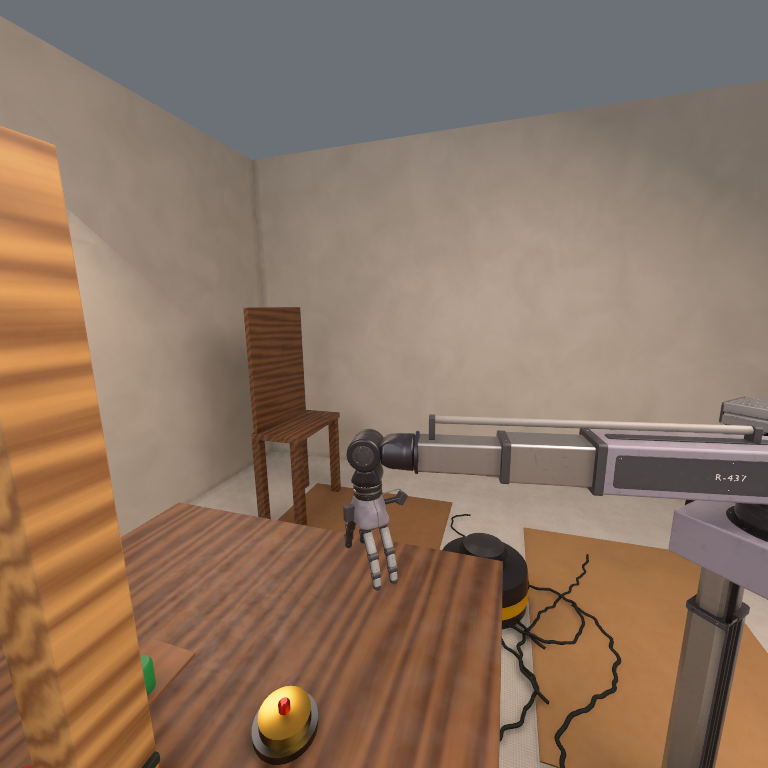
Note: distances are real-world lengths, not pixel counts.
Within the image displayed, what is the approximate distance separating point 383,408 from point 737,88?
323.7 cm

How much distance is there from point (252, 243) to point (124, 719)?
360.1 cm

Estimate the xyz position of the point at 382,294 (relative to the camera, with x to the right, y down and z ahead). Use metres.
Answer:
(-0.013, -0.782, 3.297)

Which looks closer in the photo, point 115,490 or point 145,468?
point 115,490

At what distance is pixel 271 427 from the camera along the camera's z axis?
8.622ft

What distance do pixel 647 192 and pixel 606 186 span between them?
0.26 m

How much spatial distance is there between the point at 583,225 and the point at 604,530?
2.14 metres

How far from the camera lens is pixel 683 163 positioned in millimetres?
2503

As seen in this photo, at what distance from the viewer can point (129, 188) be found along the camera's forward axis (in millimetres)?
2351

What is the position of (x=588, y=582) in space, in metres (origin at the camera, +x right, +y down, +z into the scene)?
(1.097, 1.064, 2.024)

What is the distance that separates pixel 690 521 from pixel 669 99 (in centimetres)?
303.4

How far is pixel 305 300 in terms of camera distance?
11.595 feet

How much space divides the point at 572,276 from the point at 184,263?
287.9cm

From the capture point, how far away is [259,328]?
2.45 metres

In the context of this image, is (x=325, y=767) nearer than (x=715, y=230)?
Yes

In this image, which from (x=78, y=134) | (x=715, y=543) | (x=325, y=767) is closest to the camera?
(x=325, y=767)

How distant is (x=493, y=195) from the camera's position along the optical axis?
288.4 centimetres

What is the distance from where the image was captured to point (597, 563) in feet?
7.13

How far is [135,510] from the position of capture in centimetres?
249.6

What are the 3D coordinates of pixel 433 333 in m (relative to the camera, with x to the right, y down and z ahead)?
(0.423, -0.432, 3.226)

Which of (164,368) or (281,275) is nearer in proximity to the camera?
(164,368)

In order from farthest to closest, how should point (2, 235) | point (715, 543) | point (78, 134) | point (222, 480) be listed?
point (222, 480) > point (78, 134) > point (715, 543) > point (2, 235)

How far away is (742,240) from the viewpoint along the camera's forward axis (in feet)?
8.15
